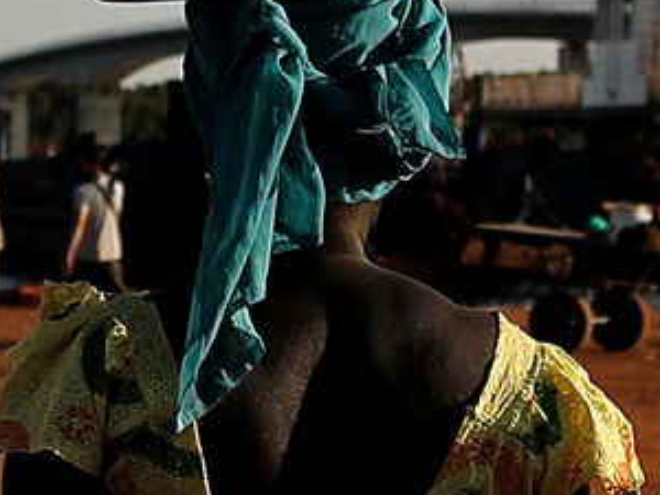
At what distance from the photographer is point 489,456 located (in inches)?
93.1

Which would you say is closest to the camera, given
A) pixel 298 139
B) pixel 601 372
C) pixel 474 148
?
pixel 298 139

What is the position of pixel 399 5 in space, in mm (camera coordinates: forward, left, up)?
(2363, -66, 231)

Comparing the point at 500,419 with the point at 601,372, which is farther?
the point at 601,372

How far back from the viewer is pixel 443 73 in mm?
2413

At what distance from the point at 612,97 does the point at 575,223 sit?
14.2m

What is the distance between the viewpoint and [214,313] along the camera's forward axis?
7.28ft

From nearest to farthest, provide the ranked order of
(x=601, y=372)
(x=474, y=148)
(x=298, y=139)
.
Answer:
(x=298, y=139) → (x=601, y=372) → (x=474, y=148)

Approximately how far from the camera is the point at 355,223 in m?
2.40

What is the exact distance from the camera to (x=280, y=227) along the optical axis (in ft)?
7.64

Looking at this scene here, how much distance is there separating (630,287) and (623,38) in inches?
1487

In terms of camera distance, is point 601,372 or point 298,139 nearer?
point 298,139

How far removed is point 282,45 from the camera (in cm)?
229

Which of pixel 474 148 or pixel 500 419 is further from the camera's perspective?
pixel 474 148

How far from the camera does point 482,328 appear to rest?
7.84 ft

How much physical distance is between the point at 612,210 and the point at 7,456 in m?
22.5

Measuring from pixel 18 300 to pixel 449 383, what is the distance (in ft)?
87.4

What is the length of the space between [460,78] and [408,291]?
4378cm

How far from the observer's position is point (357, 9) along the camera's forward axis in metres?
2.34

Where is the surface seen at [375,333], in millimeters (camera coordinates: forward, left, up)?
(2341, -42, -80)

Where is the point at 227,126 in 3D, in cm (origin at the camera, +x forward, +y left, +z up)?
(229, 9, 11)

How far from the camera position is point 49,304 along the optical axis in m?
2.47

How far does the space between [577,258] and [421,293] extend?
22.6 m
